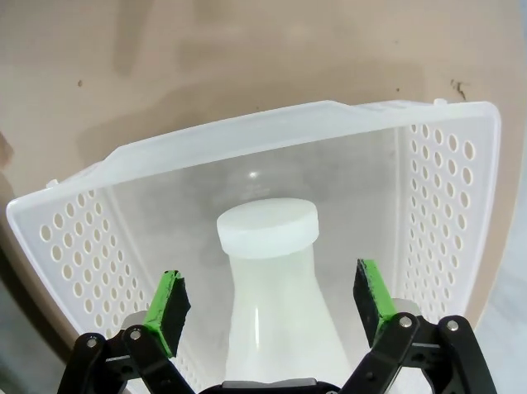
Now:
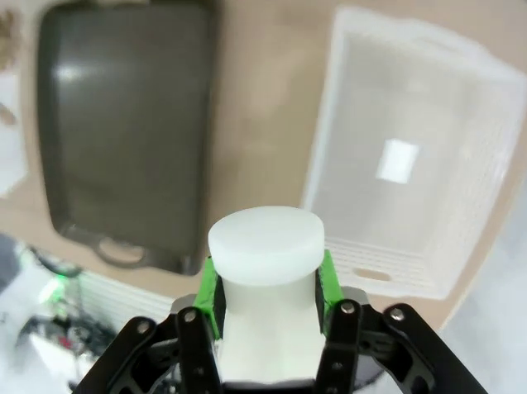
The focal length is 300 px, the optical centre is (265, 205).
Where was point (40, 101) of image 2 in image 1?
out of view
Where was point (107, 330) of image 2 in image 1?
out of view
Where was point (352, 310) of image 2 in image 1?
on the gripper
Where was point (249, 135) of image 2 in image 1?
hidden
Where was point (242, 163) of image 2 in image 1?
hidden
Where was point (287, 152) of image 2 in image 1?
hidden
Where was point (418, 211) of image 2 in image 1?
[351, 333]
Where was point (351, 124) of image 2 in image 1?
hidden
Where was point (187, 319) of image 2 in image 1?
on the gripper
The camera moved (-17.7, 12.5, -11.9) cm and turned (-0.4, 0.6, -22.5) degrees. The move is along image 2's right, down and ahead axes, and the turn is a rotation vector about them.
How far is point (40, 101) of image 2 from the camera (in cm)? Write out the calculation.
Same point in image 1: out of view, so can't triangulate
Estimated depth ≈ 33.1 cm
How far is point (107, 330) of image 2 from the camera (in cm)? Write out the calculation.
Same point in image 1: out of view, so can't triangulate
Estimated depth ≈ 79.3 cm
